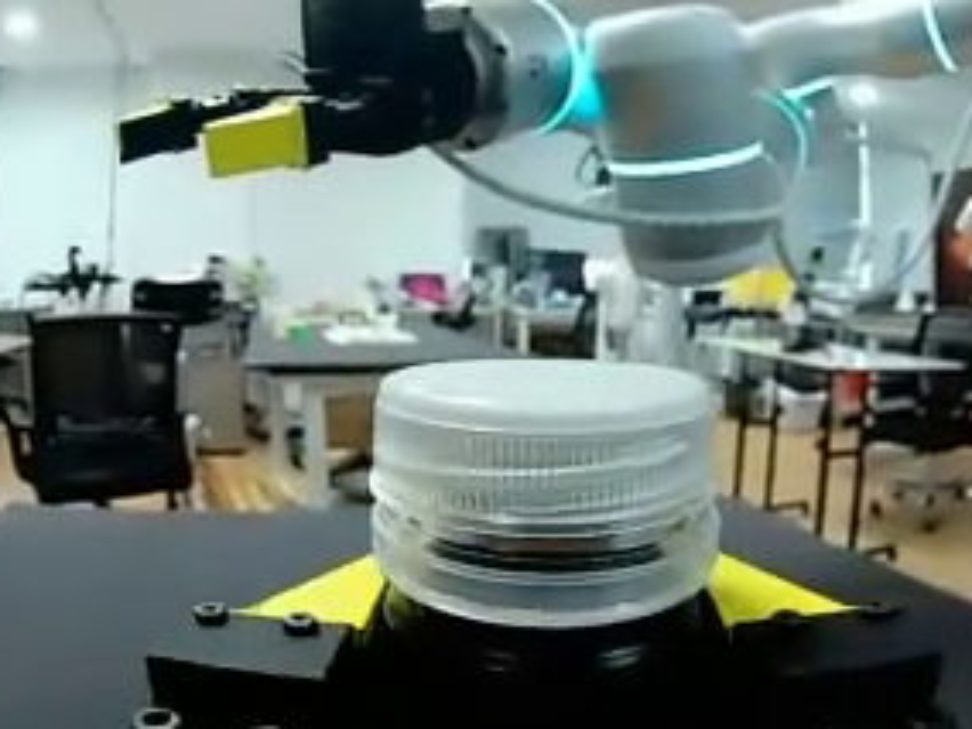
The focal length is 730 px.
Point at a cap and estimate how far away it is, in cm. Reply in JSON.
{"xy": [542, 487], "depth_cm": 8.9}
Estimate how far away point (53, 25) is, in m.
2.943
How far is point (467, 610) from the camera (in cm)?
9.0
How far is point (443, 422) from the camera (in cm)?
9.3
